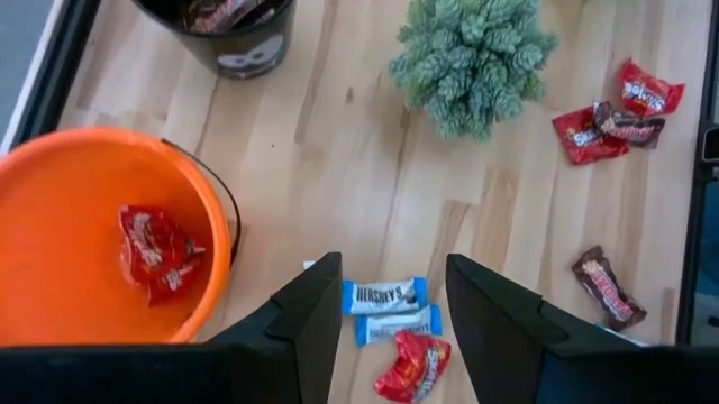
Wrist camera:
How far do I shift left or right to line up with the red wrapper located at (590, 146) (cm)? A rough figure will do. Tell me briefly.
26 cm to the right.
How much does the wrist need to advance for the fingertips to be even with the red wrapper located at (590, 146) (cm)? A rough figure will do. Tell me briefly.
About 34 cm along the axis.
